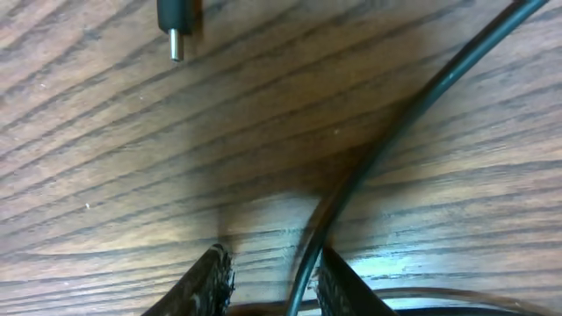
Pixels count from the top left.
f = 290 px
1. Is the silver-tipped plug located at (176, 27) less than 16 cm from where the fingers end?
Yes.
